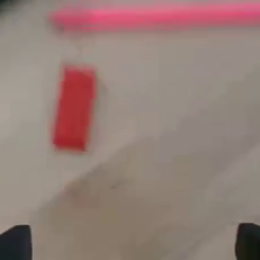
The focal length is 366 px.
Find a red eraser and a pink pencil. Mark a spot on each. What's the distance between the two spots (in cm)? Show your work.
Red eraser: pixel (74, 107), depth ~ 21.6 cm
Pink pencil: pixel (190, 15), depth ~ 22.3 cm
Difference in the image plane ~ 9.2 cm
Depth difference = 22.3 - 21.6 = 0.7 cm
Distance = sqrt(difference in the image plane**2 + depth difference**2) = sqrt(9.2**2 + 0.7**2) = 9.2 cm
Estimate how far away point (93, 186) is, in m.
0.223
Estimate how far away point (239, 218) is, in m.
0.225
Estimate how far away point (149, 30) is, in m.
0.226
